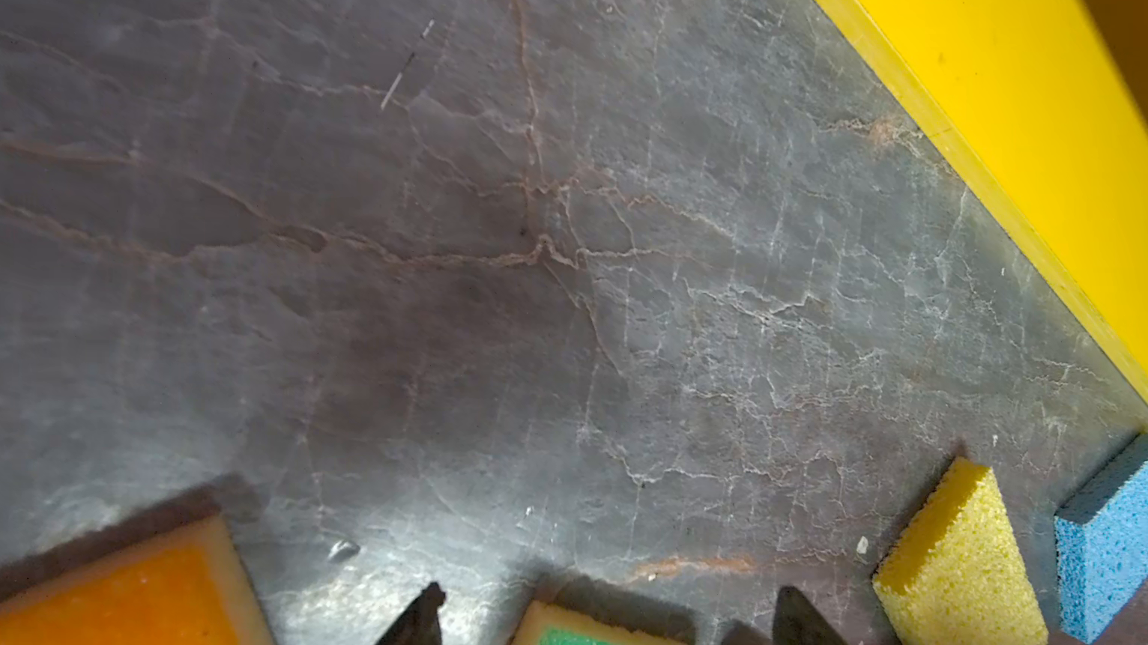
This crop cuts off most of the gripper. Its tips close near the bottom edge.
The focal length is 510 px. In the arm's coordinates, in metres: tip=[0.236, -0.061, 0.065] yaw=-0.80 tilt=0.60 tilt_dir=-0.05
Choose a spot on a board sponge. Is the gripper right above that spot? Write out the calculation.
Board sponge: at (950, 581)
Spot straight below the gripper: (512, 507)
Offset right in the image ≈ 0.193 m
Offset up in the image ≈ -0.063 m
Image right, in the arm's axes = (cos(yaw), sin(yaw)) = (cos(-0.80), sin(-0.80)) = (0.697, -0.717)
Image up, in the arm's axes = (-sin(yaw), cos(yaw)) = (0.717, 0.697)
Move = offset right · image right + offset up · image up = 0.193 · (0.697, -0.717) + (-0.063) · (0.717, 0.697) = (0.089, -0.182) m
Target = tip + move = (0.236, -0.061) + (0.089, -0.182) = (0.325, -0.243) m
Length of the move = √(0.089² + (-0.182)²) = 0.203 m
Lined up (within 0.02 m)? 0.203 ≥ 0.02, so no
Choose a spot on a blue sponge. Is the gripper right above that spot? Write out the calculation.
Blue sponge: at (1115, 522)
Spot straight below the gripper: (512, 507)
Offset right in the image ≈ 0.362 m
Offset up in the image ≈ -0.072 m
Image right, in the arm's axes = (cos(yaw), sin(yaw)) = (cos(-0.80), sin(-0.80)) = (0.697, -0.717)
Image up, in the arm's axes = (-sin(yaw), cos(yaw)) = (0.717, 0.697)
Move = offset right · image right + offset up · image up = 0.362 · (0.697, -0.717) + (-0.072) · (0.717, 0.697) = (0.201, -0.310) m
Target = tip + move = (0.236, -0.061) + (0.201, -0.310) = (0.437, -0.371) m
Length of the move = √(0.201² + (-0.310)²) = 0.369 m
Lined up (within 0.02 m)? 0.369 ≥ 0.02, so no
